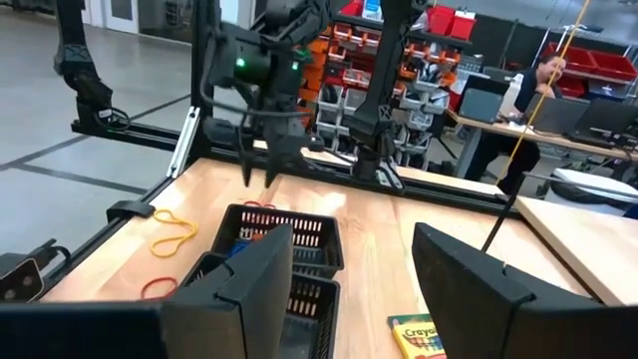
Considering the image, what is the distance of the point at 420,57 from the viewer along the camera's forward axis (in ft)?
6.64

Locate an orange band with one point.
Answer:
(189, 230)

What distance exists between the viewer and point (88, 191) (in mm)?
1898

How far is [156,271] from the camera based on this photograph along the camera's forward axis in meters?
0.39

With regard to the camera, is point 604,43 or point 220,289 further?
point 604,43

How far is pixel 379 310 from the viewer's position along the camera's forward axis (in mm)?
403

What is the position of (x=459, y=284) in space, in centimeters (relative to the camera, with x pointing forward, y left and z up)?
(7.6, -3.3, -2.4)

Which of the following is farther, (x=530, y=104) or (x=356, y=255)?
(x=530, y=104)

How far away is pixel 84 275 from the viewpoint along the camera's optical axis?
1.201ft

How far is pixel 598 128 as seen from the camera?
85.41 inches

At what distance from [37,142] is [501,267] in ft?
10.13

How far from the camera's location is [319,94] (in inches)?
89.59

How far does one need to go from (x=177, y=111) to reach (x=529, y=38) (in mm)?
3938

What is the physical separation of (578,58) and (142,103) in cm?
454.7

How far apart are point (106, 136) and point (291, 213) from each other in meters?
0.50

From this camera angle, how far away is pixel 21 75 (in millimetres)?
3541

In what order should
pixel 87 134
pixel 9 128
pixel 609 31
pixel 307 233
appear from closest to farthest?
pixel 307 233, pixel 87 134, pixel 9 128, pixel 609 31

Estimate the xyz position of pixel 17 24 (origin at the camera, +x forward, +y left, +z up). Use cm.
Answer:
(509.3, 481.6, 249.0)
